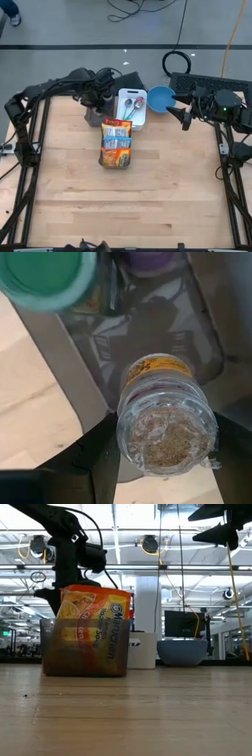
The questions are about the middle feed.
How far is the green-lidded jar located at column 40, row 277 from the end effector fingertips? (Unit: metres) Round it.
Distance is 0.08 m.
